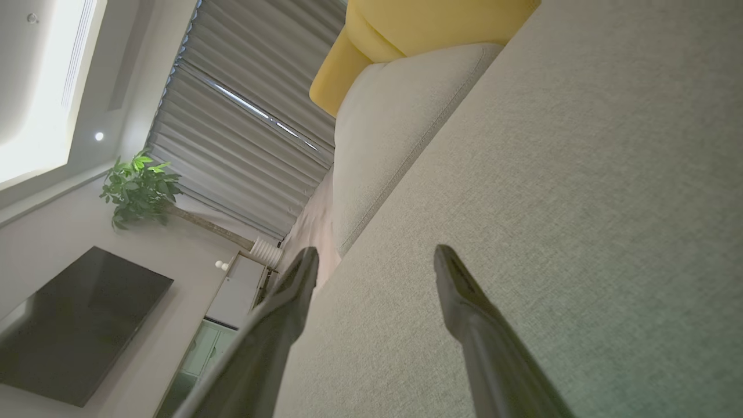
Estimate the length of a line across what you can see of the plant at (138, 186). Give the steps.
Physical size ≈ 65.7 cm
Edges: (135, 156), (143, 218)
Apparent size = sqrt((143 - 135)^2 + (218 - 156)^2) = 63 px
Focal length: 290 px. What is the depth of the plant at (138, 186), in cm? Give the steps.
Distance from the camera = focal length * physical size / apparent size = 290 * 65.7 / 63 = 302.4 cm
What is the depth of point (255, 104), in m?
3.346
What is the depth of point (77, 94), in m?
2.332
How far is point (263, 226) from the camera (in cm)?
410.1
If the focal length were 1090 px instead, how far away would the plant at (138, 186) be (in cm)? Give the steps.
Distance from the camera = focal length * physical size / apparent size = 1090 * 65.7 / 63 = 1136.7 cm
